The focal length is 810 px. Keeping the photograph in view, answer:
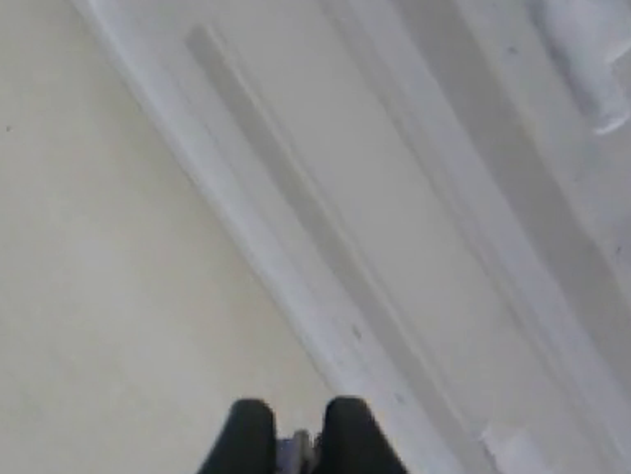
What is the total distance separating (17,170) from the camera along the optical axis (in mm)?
247

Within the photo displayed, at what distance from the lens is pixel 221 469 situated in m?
0.094

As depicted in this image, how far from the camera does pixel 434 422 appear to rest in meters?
0.293

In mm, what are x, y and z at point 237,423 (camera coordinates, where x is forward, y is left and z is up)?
(106, 10, -24)

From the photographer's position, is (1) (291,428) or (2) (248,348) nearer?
(1) (291,428)

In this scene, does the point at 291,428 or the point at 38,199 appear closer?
the point at 291,428

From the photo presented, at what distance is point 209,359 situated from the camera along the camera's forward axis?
0.879 feet

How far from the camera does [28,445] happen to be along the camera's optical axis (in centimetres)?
23.9

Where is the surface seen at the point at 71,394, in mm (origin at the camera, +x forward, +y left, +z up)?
(246, 74, -48)

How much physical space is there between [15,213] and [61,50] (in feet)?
0.179

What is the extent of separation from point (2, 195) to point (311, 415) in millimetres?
168

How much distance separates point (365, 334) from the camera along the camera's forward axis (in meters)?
0.277

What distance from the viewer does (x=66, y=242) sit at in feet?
0.823

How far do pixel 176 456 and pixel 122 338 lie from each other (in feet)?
0.137

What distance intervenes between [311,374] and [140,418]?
0.203 feet

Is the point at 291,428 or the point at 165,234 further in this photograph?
the point at 165,234

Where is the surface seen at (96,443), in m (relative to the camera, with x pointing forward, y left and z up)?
(0.248, 0.067, -0.063)

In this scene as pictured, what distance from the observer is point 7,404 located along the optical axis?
0.237 metres

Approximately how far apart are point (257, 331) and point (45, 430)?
7.5 cm

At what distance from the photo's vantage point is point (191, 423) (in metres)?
0.263

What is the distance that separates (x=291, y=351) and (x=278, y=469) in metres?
0.187
